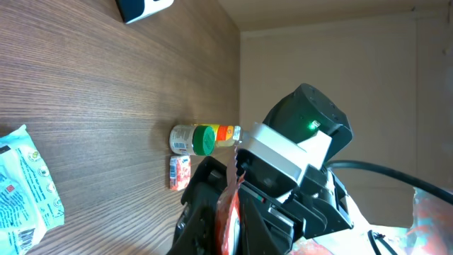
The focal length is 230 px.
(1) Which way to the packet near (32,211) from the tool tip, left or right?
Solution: Left.
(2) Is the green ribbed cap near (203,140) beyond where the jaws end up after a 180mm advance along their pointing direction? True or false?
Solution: True
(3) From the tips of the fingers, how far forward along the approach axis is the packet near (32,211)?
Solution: Approximately 9.2cm.
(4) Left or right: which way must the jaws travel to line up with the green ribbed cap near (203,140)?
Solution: My answer: left.
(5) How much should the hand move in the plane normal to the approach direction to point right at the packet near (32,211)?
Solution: In gripper coordinates, pointing the fingers straight at the packet near (32,211) calls for a shift of 19.0cm to the left and 9.8cm down.
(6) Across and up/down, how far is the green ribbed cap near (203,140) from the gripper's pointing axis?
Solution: Move the gripper 4.9cm to the left and 16.1cm down.
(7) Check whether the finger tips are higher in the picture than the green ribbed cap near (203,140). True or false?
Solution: False.
